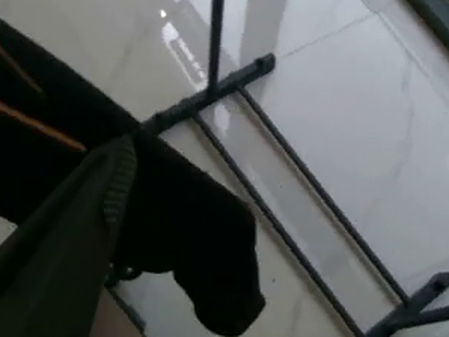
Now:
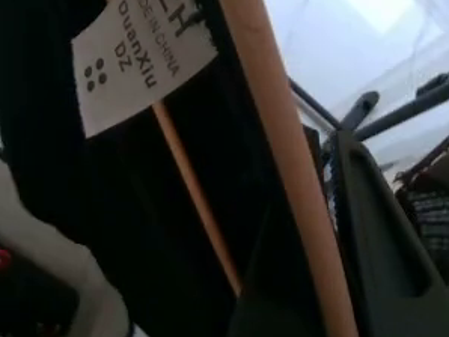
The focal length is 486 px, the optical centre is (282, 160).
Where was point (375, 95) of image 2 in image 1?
out of view
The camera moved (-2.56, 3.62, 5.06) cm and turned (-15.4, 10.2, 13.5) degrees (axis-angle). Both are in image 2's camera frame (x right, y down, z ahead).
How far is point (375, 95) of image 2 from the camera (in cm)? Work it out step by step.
Match in image 1: out of view, so can't triangulate
Depth: about 149.0 cm
